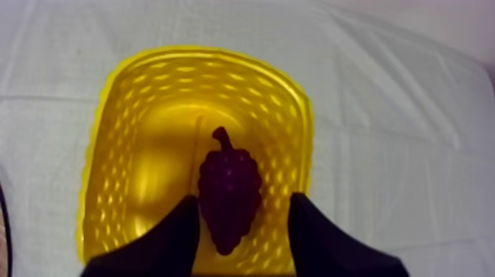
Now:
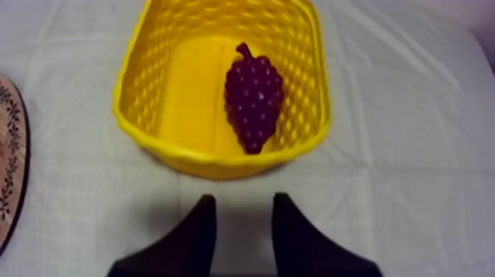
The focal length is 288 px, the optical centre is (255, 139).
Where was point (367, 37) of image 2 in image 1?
[371, 91]
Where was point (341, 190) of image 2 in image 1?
hidden
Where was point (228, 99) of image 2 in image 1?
[202, 195]
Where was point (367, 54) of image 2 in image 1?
[366, 117]
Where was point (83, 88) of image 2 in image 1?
[51, 161]
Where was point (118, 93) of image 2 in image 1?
[82, 243]
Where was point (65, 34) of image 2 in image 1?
[28, 85]
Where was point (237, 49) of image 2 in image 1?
[214, 135]
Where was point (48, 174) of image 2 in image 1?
[31, 252]
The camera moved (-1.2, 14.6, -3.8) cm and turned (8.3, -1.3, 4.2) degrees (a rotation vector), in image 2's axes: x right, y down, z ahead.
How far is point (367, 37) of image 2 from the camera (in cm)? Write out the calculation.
In image 1: (371, 91)
Lens distortion: too large to triangulate
Estimated depth ≈ 43.3 cm
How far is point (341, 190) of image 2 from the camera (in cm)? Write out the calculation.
In image 1: hidden, so can't triangulate
Estimated depth ≈ 32.3 cm
